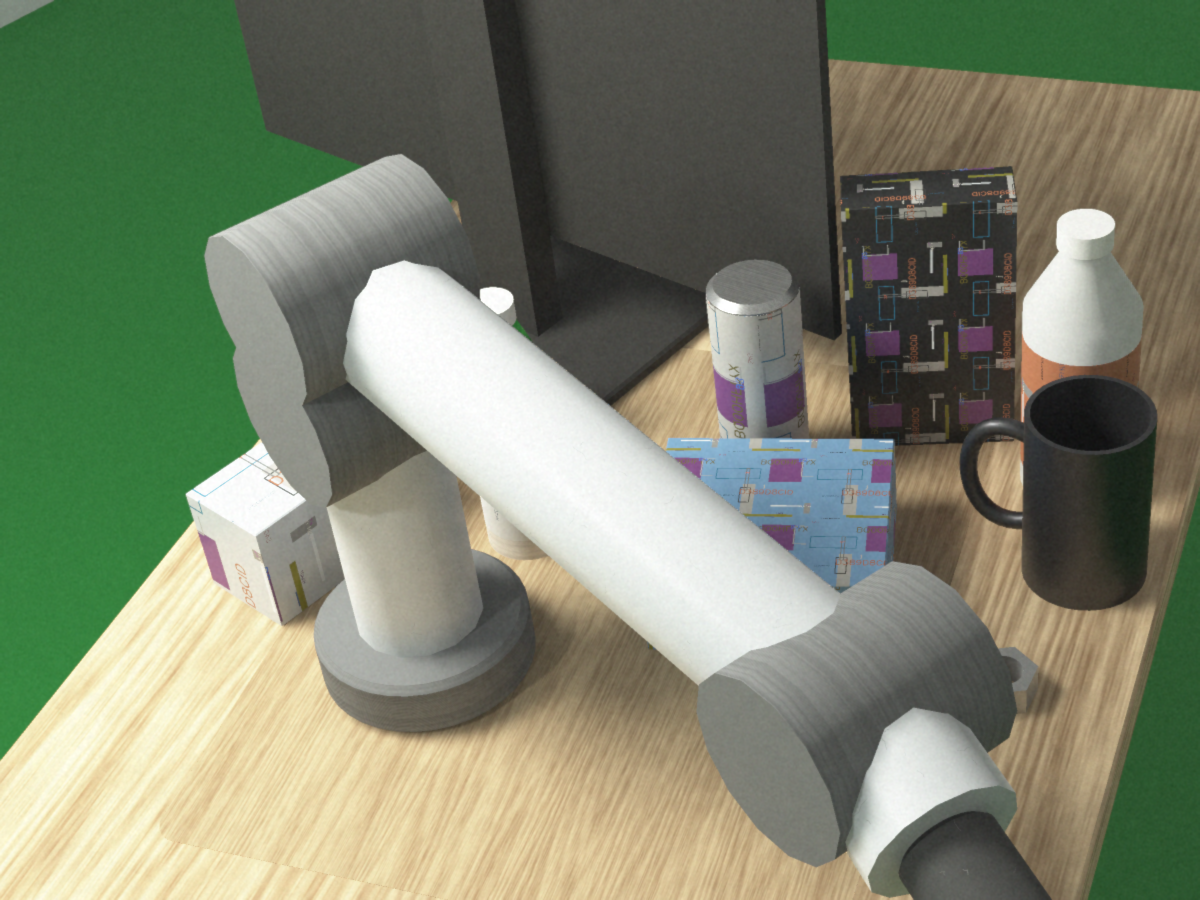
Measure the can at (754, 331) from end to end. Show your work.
Real span ≈ 10.5 cm
Edges: (750, 260), (762, 438)
Apparent span = sqrt((762 - 750)^2 + (438 - 260)^2) = 178 px
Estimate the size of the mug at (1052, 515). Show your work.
Real span ≈ 12.2 cm
Edges: (1047, 601), (1062, 378)
Apparent span = sqrt((1062 - 1047)^2 + (601 - 378)^2) = 224 px
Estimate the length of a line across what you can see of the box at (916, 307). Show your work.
Real span ≈ 9.6 cm
Edges: (846, 311), (1015, 303)
Apparent span = sqrt((1015 - 846)^2 + (311 - 303)^2) = 169 px
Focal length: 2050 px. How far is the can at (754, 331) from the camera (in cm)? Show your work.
Distance from the camera = focal length * real span / apparent span = 2050 * 10.5 / 178 = 120.9 cm
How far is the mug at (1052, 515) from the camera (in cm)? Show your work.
Distance from the camera = focal length * real span / apparent span = 2050 * 12.2 / 224 = 111.7 cm
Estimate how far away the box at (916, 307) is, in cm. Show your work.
Distance from the camera = focal length * real span / apparent span = 2050 * 9.6 / 169 = 116.4 cm
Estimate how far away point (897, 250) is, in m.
1.15
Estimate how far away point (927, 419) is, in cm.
122.5
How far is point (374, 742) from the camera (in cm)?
109.7
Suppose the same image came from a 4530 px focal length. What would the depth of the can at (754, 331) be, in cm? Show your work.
Distance from the camera = focal length * real span / apparent span = 4530 * 10.5 / 178 = 267.2 cm
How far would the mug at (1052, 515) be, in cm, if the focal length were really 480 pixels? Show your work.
Distance from the camera = focal length * real span / apparent span = 480 * 12.2 / 224 = 26.1 cm
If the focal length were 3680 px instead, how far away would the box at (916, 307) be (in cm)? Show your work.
Distance from the camera = focal length * real span / apparent span = 3680 * 9.6 / 169 = 209.0 cm
